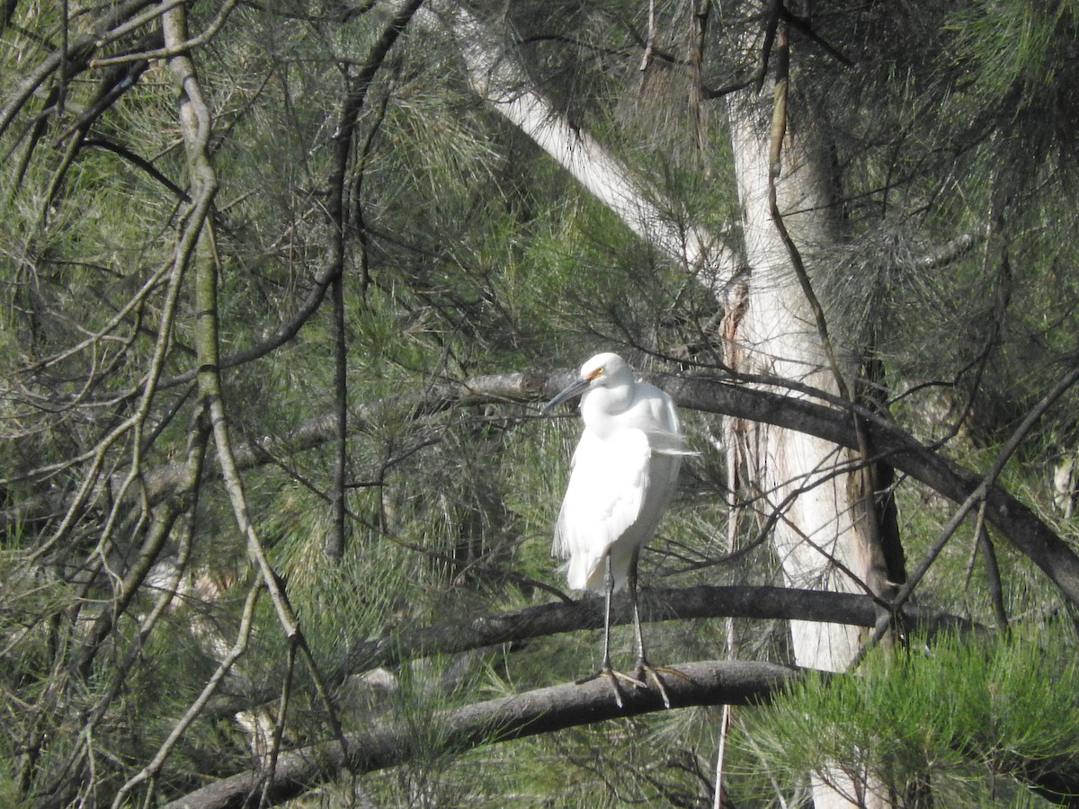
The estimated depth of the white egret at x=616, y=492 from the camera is 238cm.
